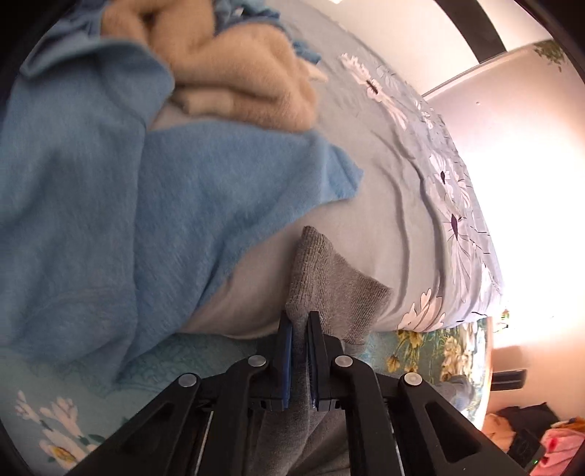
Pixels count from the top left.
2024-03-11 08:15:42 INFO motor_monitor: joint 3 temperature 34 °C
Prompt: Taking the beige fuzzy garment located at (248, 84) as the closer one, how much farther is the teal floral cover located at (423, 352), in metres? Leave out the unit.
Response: 0.174

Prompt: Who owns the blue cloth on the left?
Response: The photo can't show who owns it.

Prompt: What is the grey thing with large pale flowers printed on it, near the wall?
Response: It looks like a pillow or cushion with a floral cover.

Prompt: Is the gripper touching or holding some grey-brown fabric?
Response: Yes, it is.

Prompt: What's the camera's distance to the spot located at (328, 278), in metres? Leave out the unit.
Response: 0.134

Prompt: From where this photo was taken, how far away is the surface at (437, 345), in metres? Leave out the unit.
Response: 0.314

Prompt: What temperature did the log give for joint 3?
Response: 34 °C

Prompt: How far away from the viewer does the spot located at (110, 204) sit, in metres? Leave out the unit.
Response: 0.062

